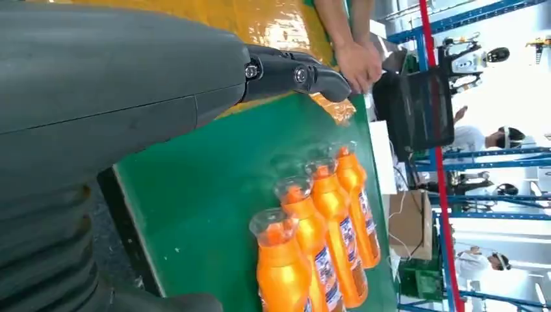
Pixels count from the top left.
dist the surface at <344, 166> to the surface at <269, 260>: 31.8 centimetres
distance between the surface at <351, 286> and the surface at <392, 75>: 73.4 centimetres
depth at the surface at <351, 286>: 52.2 centimetres
the surface at <394, 73> depth: 95.3 centimetres
the surface at <269, 260> depth (from camera): 34.4 centimetres
the surface at <392, 75>/the surface at <344, 166> farther from lens: The surface at <392, 75>
distance from the surface at <394, 73> to the surface at <449, 130>: 92.7 centimetres
the surface at <309, 103> depth value: 62.1 centimetres
